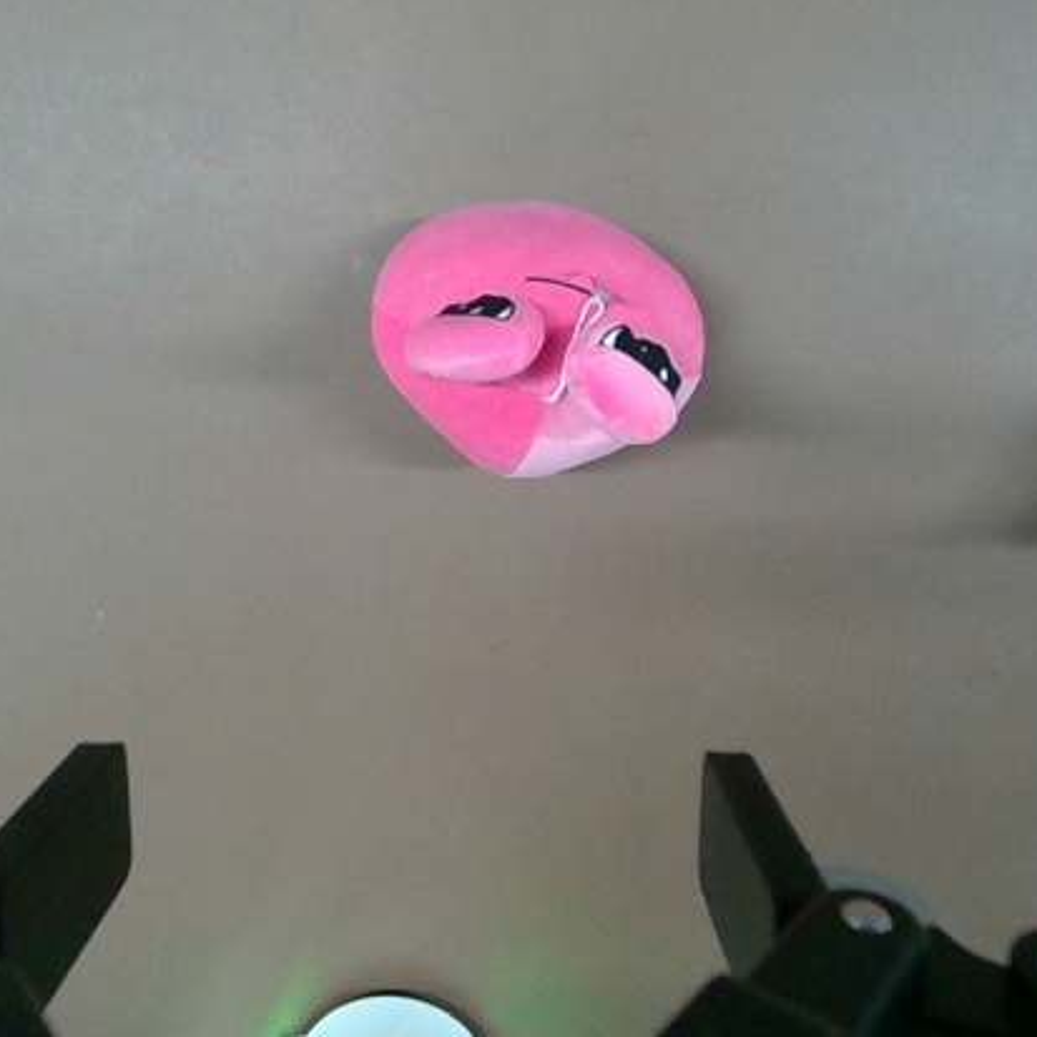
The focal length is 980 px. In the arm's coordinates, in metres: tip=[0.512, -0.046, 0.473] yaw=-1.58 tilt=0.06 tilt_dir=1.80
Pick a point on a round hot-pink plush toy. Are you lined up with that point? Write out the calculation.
Round hot-pink plush toy: at (533, 327)
Going straight down, the gripper lands at: (502, 468)
Error right in the image: about 0.020 m
Error up in the image: about 0.085 m
Image right, in the arm's axes = (cos(yaw), sin(yaw)) = (cos(-1.58), sin(-1.58)) = (-0.009, -1.000)
Image up, in the arm's axes = (-sin(yaw), cos(yaw)) = (1.000, -0.009)
Move = error right * image right + error up * image up = 0.020 * (-0.009, -1.000) + 0.085 * (1.000, -0.009) = (0.085, -0.021) m
Target = tip + move = (0.512, -0.046) + (0.085, -0.021) = (0.597, -0.067) m
Length of the move = sqrt(0.085^2 + (-0.021)^2) = 0.088 m
Lined up (within 0.02 m)? 0.088 >= 0.02, so no
